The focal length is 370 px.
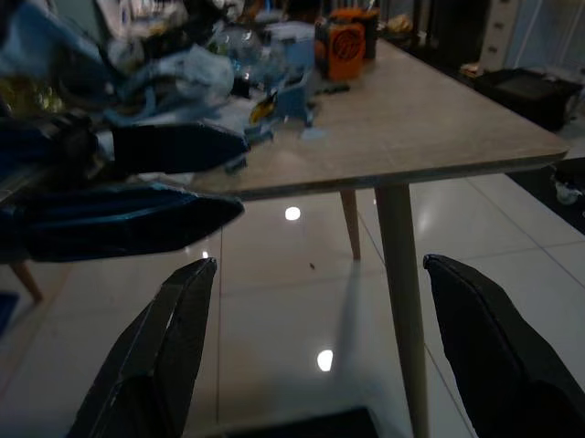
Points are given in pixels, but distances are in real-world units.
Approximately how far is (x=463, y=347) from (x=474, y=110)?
0.440 m

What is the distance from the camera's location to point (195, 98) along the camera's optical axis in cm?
45.9

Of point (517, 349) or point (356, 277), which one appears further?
point (356, 277)

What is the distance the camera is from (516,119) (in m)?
0.429

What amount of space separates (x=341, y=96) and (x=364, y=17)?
0.712 ft

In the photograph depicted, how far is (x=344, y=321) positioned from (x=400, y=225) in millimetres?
639

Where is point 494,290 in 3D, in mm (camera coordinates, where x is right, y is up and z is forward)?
(44, -16, 82)

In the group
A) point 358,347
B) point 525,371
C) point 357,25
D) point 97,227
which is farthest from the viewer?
point 358,347

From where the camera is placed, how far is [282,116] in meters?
0.456

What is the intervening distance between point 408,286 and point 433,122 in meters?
0.230

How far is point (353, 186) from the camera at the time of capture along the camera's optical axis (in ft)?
1.130

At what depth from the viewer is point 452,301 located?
3.54 inches

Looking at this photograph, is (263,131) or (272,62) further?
(272,62)

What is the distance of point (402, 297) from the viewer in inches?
21.14

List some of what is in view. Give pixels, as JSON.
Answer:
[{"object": "tiles", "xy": [293, 213]}]

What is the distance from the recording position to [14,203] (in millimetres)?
138

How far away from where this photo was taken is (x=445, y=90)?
51.9 cm

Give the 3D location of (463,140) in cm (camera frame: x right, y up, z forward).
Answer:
(17.7, 8.0, 38.8)
